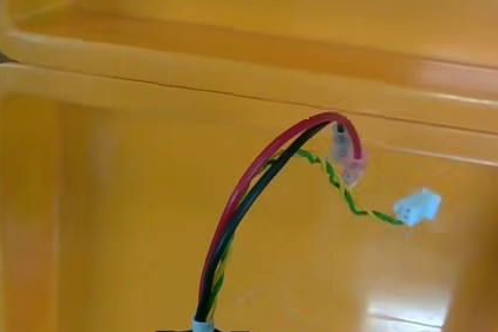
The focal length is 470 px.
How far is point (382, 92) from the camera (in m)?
0.203
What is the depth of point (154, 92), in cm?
21.5
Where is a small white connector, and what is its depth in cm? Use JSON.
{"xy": [414, 209], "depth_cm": 28.7}
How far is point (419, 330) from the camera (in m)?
0.313
